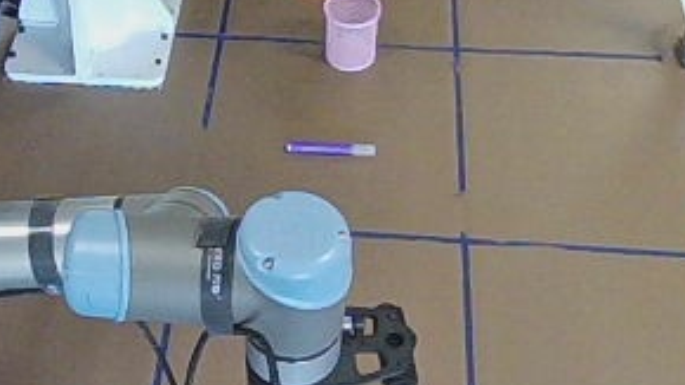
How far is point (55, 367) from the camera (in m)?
1.122
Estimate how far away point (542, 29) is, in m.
1.495
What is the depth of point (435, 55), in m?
1.453
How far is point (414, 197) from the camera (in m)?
1.282
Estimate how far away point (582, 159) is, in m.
1.328
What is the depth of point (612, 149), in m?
1.338
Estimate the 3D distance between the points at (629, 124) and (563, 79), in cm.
13.2
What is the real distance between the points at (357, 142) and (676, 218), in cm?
47.7
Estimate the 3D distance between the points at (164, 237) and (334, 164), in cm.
75.9
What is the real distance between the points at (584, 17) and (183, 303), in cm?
118.0
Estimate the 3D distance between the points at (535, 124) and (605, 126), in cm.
11.0
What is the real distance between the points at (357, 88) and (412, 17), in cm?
19.9
